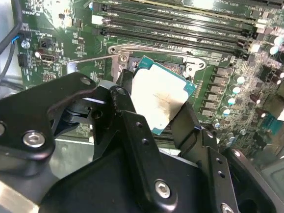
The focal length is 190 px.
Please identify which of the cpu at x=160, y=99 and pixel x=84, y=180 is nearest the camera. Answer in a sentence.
In this photo, of the cpu at x=160, y=99 and pixel x=84, y=180, the one closer to the camera is pixel x=84, y=180.
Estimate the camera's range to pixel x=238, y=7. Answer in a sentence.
The camera is separated from pixel x=238, y=7 by 17.9cm.
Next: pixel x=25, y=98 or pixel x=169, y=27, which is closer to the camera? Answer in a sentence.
Of pixel x=25, y=98 and pixel x=169, y=27, nearest the camera position is pixel x=25, y=98.
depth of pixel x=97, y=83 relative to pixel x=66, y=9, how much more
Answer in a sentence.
The front-to-back separation from pixel x=66, y=9 back to pixel x=97, y=83 is 3.7cm.
